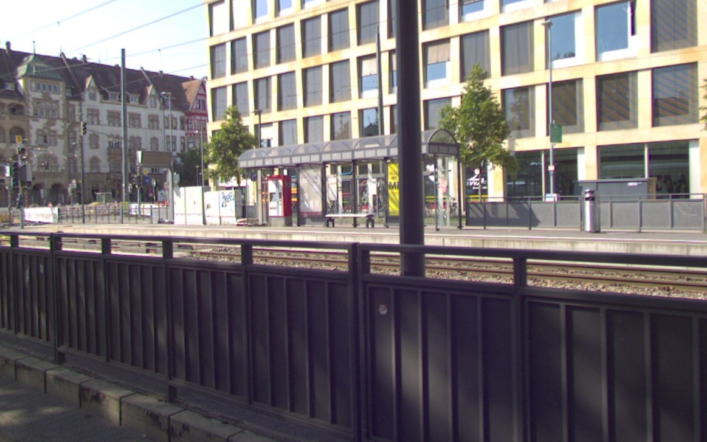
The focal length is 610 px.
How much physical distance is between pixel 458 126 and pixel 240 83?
25.4 metres

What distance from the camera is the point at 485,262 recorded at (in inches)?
512

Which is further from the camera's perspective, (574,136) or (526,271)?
(574,136)

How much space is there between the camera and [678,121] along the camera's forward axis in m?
31.7

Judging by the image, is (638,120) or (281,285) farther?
(638,120)

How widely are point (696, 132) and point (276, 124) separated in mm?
29305

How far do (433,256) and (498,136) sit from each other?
680 inches

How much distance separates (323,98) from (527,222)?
2992 centimetres

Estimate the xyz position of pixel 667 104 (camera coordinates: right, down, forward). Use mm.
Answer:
(15992, -5777, 31975)

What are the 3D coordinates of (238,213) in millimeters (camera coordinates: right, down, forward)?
(-4830, -314, 25210)

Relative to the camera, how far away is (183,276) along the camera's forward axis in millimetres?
8488

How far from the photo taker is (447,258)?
44.4 feet

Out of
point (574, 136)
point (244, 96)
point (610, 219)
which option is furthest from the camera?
point (244, 96)

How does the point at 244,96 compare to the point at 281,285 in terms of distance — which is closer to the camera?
the point at 281,285

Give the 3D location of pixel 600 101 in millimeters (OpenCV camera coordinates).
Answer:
(13363, -6321, 33661)

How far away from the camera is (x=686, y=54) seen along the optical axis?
30995mm

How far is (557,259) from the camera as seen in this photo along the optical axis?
12.9m

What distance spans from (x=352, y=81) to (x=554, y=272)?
3498 centimetres

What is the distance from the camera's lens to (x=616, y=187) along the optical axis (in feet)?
86.8

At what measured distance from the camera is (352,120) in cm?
4378

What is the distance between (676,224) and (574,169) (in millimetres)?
26958

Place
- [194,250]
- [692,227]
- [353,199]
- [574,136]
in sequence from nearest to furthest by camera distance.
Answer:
[692,227], [194,250], [353,199], [574,136]

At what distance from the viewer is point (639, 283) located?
385 inches
